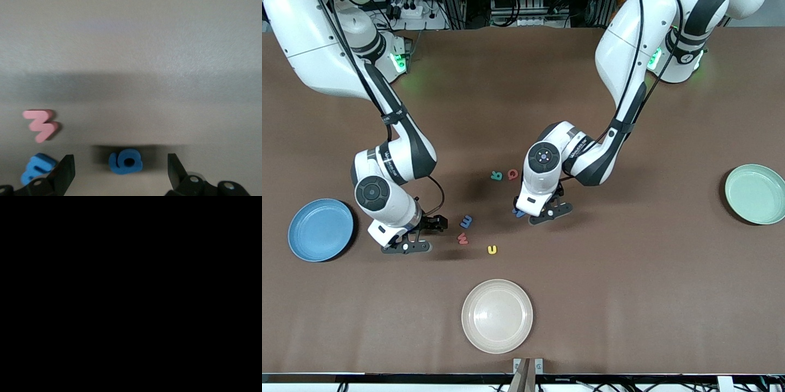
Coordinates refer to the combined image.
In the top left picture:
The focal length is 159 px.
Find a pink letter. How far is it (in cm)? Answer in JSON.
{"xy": [40, 124], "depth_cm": 15.9}
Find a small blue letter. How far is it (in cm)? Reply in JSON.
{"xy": [125, 160], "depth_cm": 16.7}
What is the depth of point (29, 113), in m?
0.158
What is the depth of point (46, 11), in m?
0.150
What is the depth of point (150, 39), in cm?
15.2
